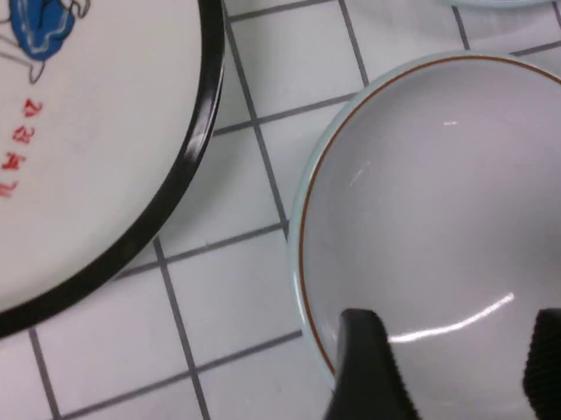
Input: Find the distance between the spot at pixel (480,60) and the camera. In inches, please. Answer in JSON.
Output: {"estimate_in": 7.7}
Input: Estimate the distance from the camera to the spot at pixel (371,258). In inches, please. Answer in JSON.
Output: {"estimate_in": 8.1}
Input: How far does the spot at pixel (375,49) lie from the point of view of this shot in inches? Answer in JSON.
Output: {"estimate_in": 8.5}
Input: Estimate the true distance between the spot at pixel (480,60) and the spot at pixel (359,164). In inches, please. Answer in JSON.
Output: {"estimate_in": 2.2}
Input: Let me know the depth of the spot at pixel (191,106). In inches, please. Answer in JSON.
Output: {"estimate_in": 6.9}
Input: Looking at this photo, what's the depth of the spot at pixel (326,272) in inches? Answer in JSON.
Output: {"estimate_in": 7.9}
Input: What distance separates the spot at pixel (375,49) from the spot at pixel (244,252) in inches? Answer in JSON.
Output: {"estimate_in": 3.9}
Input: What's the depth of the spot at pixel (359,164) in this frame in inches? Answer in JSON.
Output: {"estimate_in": 8.2}
